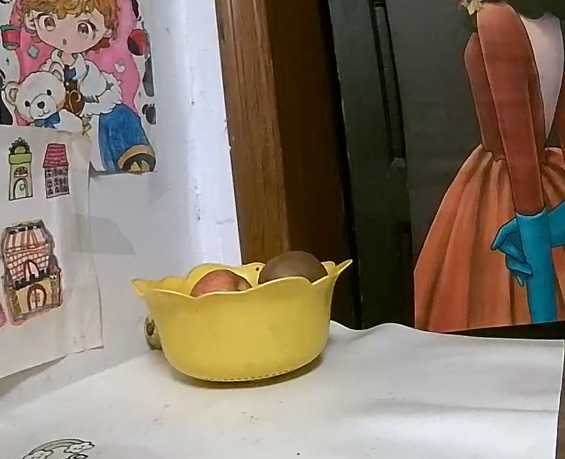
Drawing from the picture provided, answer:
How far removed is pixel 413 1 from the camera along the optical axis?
96.7 centimetres

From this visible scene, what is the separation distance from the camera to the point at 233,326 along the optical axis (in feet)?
1.542

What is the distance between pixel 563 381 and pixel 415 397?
14.9 centimetres

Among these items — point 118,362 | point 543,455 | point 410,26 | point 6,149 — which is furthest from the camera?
point 410,26

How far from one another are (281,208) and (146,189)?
19.0cm

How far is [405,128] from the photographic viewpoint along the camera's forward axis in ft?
3.179

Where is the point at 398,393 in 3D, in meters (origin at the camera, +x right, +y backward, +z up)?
(0.102, -0.449, -0.140)

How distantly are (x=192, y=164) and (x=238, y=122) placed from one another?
0.326ft

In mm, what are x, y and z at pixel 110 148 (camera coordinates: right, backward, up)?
(-218, -673, 110)

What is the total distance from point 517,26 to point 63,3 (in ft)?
2.749

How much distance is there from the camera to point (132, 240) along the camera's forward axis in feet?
2.280

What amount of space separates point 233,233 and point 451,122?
0.470 m

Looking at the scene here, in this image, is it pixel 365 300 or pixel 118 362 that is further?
pixel 365 300

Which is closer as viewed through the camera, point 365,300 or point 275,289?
point 275,289

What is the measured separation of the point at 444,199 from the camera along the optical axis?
97.8 centimetres

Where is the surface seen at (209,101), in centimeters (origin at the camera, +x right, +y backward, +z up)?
(-10.8, -81.3, 19.8)

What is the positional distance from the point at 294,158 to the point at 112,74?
293 mm

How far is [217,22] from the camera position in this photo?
2.620 ft

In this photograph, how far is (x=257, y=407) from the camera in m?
0.451

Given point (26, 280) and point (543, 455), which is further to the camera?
point (26, 280)

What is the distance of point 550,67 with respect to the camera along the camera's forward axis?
3.243ft

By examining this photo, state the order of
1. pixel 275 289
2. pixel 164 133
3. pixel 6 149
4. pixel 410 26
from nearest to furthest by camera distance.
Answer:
pixel 275 289
pixel 6 149
pixel 164 133
pixel 410 26

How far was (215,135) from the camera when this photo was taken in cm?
81.4
